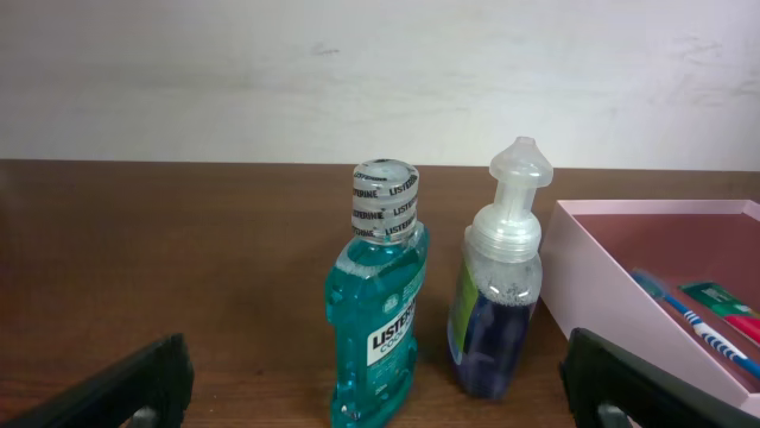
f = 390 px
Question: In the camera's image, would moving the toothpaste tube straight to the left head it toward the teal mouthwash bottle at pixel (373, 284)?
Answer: yes

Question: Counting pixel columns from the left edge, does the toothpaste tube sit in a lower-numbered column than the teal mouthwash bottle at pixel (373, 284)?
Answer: no

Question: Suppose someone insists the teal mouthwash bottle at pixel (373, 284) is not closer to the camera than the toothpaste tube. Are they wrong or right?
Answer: wrong

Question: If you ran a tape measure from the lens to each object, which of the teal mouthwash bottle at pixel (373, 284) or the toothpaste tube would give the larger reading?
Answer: the toothpaste tube

